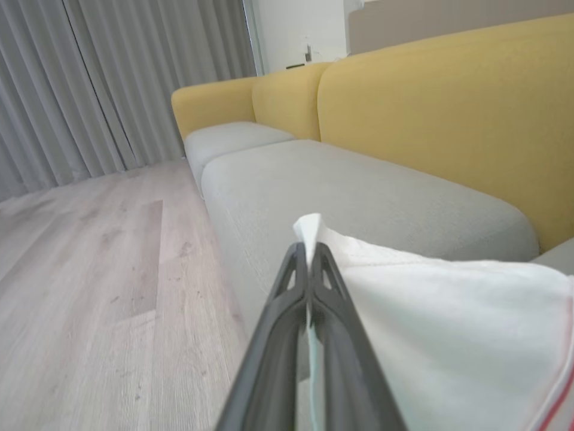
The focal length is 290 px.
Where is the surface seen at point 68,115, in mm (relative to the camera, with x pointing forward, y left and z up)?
(2803, 2017, 926)

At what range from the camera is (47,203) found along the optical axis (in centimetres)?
242.8

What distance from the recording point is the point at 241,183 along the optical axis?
890mm

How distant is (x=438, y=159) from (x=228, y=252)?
0.604m

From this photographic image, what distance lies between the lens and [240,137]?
5.531ft

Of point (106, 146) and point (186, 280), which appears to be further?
point (106, 146)

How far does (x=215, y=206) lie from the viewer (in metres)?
0.903

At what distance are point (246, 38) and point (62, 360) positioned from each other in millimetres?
3221

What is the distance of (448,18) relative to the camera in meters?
0.984

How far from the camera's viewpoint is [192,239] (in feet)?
4.603

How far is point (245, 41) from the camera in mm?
3125

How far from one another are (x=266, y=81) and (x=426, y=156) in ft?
4.994

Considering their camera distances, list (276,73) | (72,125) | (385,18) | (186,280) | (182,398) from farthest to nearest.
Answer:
(72,125) > (276,73) > (385,18) > (186,280) > (182,398)

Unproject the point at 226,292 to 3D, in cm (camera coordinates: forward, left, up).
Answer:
(99.7, 20.3, -26.2)

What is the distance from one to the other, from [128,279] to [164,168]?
192.7 centimetres

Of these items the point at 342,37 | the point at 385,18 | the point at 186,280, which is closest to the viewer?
the point at 186,280

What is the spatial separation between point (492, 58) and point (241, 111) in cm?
210.4

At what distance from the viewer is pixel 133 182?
260.6 cm

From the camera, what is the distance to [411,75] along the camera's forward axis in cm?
81.8

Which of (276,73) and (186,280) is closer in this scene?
(186,280)

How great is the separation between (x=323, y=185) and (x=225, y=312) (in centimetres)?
50.6

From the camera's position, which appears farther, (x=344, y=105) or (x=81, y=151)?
(x=81, y=151)

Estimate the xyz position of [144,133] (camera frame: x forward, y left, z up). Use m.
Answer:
(3.084, 1.440, 0.836)
